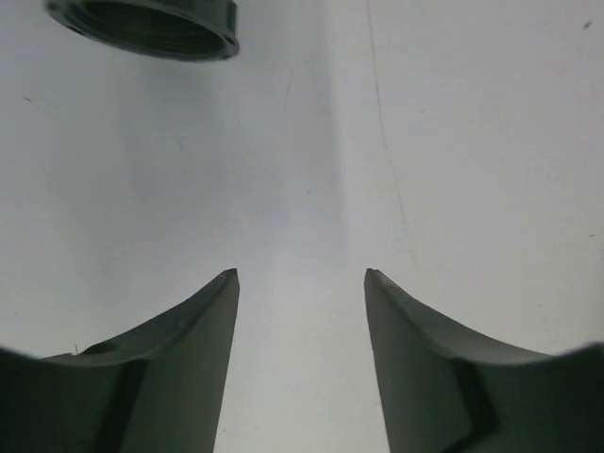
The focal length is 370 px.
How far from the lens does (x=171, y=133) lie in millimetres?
175

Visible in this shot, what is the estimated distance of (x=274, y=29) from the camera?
0.556ft

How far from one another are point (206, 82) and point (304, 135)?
0.05 m

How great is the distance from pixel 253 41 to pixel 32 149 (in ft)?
0.37

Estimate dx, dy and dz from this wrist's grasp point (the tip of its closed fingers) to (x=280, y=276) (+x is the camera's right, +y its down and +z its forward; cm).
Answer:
(-1.2, 0.6, 5.2)

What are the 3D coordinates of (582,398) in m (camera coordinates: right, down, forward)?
(0.029, 0.017, 0.038)

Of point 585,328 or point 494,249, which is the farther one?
point 585,328

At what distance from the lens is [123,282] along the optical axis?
0.625 feet

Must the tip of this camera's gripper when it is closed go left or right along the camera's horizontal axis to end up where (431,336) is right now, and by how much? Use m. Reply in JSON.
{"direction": "right", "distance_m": 0.030}

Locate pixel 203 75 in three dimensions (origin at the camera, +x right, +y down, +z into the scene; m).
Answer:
(-0.048, -0.073, 0.170)

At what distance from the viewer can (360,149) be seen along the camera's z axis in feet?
0.62

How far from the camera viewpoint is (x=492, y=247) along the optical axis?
0.711 feet

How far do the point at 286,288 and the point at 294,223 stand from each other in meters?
0.04

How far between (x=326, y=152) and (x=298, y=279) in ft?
0.23

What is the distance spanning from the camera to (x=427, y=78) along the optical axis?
7.31 inches

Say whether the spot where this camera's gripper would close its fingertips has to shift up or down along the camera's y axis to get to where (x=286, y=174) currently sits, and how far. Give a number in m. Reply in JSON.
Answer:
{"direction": "up", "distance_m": 0.047}

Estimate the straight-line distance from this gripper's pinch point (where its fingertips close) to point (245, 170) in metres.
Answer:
0.07

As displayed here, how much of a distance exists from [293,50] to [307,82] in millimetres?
16

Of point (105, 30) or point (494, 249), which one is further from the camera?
point (494, 249)

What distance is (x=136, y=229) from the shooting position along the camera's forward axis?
0.605 ft

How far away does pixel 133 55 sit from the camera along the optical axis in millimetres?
164

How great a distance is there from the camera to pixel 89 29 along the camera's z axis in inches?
6.19

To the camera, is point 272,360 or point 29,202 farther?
point 272,360

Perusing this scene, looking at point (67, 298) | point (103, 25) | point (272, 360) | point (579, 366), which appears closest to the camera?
point (579, 366)

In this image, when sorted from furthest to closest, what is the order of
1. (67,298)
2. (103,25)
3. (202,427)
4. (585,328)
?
(585,328), (67,298), (103,25), (202,427)

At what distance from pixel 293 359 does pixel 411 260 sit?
9.0 centimetres

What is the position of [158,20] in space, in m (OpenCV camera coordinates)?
(-0.065, -0.093, 0.160)
